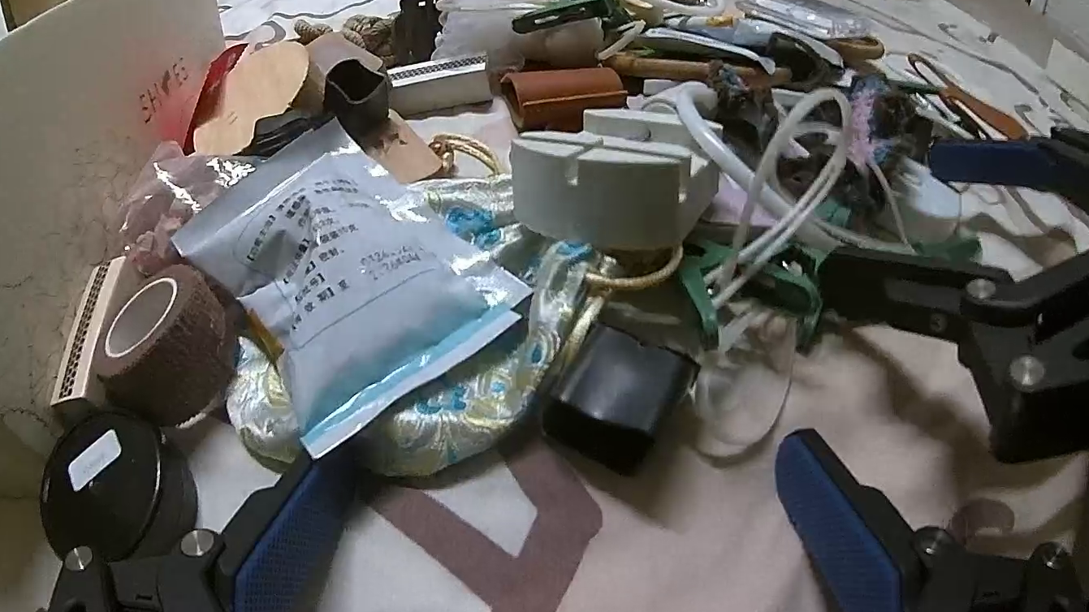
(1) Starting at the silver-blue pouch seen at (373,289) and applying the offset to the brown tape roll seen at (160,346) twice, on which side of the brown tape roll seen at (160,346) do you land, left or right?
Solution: Left
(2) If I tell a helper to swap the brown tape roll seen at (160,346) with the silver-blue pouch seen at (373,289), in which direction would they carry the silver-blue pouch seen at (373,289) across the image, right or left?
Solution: Left
